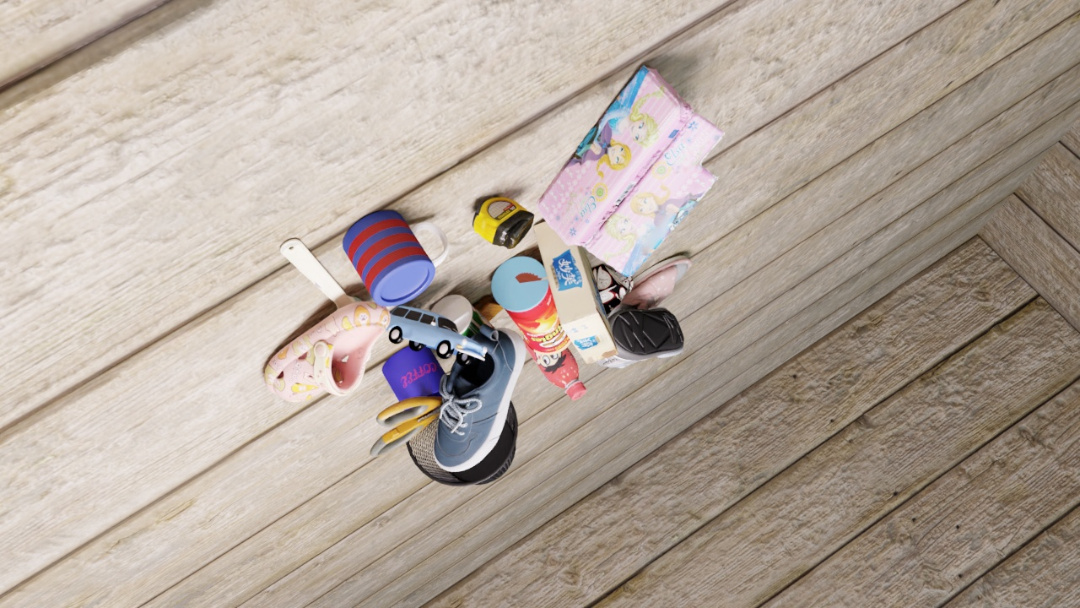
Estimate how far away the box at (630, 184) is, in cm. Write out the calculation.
Opposite edges: (682, 99), (568, 245)
Actual span parallel to the image plane ~ 22.5 cm
Span in the image = sqrt((682 - 568)**2 + (245 - 99)**2) = 185 px
Focal length ~ 770 px
Distance from the camera = focal length * actual span / span in the image = 770 * 22.5 / 185 = 93.6 cm
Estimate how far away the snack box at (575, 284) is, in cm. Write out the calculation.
Opposite edges: (545, 222), (589, 363)
Actual span parallel to the image plane ~ 21.3 cm
Span in the image = sqrt((589 - 545)**2 + (363 - 222)**2) = 148 px
Distance from the camera = focal length * actual span / span in the image = 770 * 21.3 / 148 = 110.8 cm
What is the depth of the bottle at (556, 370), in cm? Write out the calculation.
Opposite edges: (528, 347), (584, 393)
Actual span parallel to the image plane ~ 12.7 cm
Span in the image = sqrt((584 - 528)**2 + (393 - 347)**2) = 72 px
Distance from the camera = focal length * actual span / span in the image = 770 * 12.7 / 72 = 135.8 cm
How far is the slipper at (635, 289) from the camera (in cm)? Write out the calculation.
Opposite edges: (591, 275), (690, 264)
Actual span parallel to the image plane ~ 18.7 cm
Span in the image = sqrt((690 - 591)**2 + (275 - 264)**2) = 100 px
Distance from the camera = focal length * actual span / span in the image = 770 * 18.7 / 100 = 144.0 cm
